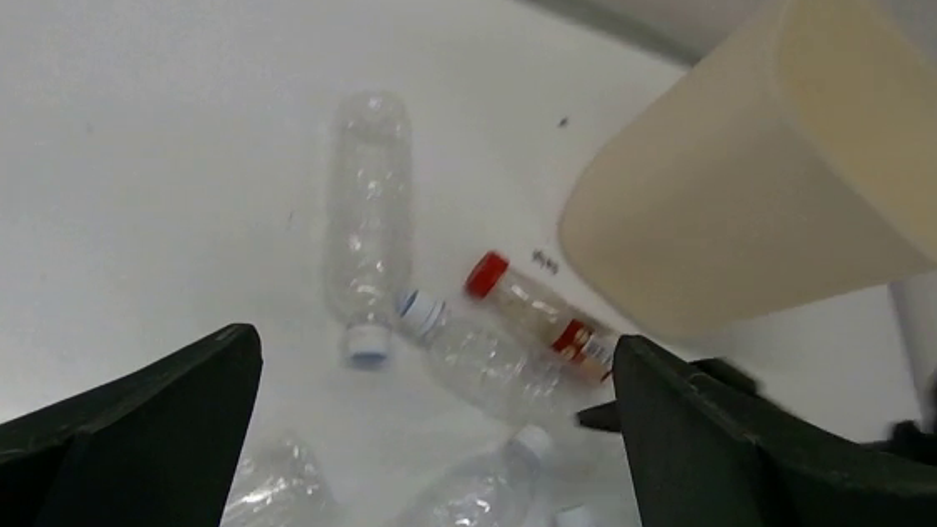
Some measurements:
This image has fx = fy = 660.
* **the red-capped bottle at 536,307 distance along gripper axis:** 24 centimetres
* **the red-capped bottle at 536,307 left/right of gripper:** right
